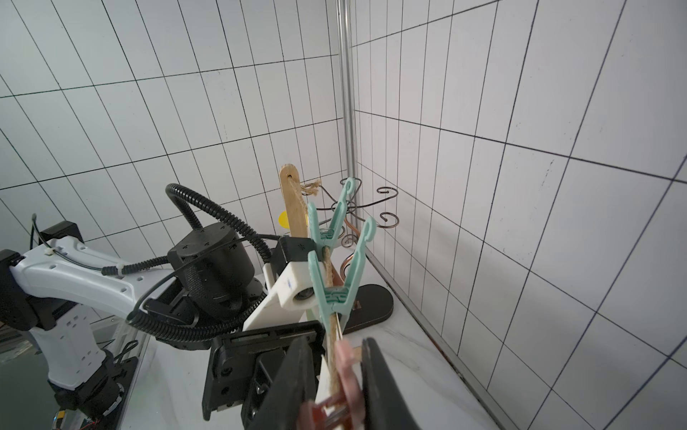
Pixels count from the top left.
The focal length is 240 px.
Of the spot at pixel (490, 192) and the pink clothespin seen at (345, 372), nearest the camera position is the pink clothespin seen at (345, 372).
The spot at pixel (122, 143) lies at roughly 0.602 metres from the camera.
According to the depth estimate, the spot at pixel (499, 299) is 0.420 metres from the camera.
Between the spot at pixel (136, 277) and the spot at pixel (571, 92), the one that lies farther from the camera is the spot at pixel (136, 277).
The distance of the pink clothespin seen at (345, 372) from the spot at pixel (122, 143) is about 0.780 metres.
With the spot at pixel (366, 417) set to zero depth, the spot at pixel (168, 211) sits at 0.633 metres.
